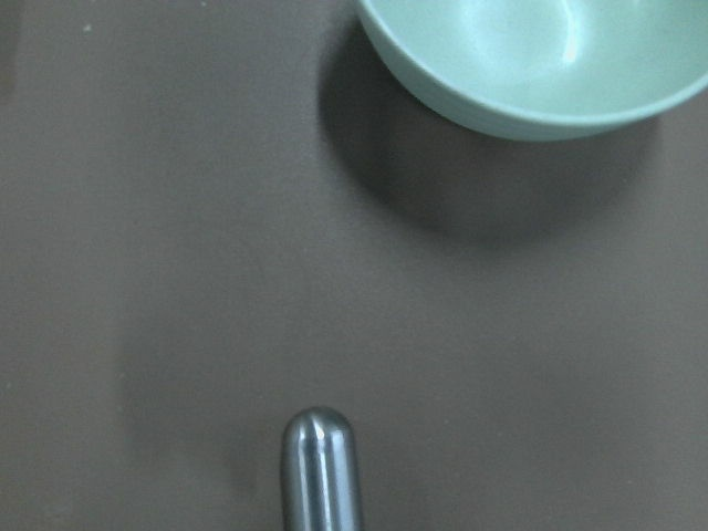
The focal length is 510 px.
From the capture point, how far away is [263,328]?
187 millimetres

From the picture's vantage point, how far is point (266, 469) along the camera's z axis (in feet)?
0.588

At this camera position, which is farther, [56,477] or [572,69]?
[572,69]

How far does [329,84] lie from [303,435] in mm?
132

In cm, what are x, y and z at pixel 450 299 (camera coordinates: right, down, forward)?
(3.6, 1.3, 19.1)

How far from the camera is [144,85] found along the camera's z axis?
20.0 centimetres

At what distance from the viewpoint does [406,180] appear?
197mm

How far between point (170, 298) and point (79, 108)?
0.272 ft

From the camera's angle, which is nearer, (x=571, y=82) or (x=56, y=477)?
(x=56, y=477)

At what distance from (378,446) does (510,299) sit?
2.85 inches

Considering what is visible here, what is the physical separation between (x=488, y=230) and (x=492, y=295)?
0.025m

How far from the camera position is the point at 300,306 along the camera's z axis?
7.42 inches

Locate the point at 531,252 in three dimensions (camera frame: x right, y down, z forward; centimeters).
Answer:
(6.7, -0.4, 19.4)

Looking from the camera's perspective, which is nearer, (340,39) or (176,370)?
(176,370)

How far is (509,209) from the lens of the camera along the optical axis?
19.7 cm

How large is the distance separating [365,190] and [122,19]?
0.392ft

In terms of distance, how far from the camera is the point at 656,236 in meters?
0.197

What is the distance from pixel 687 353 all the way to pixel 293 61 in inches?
7.38

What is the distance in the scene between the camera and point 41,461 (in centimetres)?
17.8

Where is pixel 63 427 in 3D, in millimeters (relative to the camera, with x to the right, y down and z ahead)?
(-103, 58, 180)

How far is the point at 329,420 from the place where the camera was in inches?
6.64
